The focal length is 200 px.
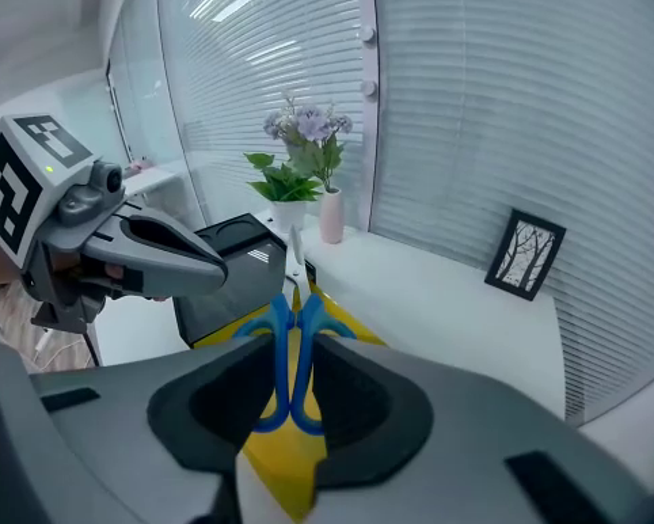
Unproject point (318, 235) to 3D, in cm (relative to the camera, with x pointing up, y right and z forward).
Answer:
(6.7, -2.2, 52.0)

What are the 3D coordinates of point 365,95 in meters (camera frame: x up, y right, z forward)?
(0.327, 0.090, 0.335)

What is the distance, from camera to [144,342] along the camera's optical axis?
0.259m

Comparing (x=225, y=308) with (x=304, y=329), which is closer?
(x=304, y=329)

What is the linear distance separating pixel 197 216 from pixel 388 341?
1.434 metres

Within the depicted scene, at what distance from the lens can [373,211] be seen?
509 mm

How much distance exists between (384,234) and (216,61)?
835 mm

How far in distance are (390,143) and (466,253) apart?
0.296m

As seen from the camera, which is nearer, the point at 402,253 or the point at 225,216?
the point at 402,253

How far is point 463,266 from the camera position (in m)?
0.426

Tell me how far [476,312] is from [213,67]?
1058 mm

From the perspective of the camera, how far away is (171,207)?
1.557 metres

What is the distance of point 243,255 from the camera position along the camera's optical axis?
1.152ft

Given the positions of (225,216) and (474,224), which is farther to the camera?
(225,216)

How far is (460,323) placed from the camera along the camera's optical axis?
323 millimetres

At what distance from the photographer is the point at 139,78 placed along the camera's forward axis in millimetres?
772

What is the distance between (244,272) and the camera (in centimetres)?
32.3
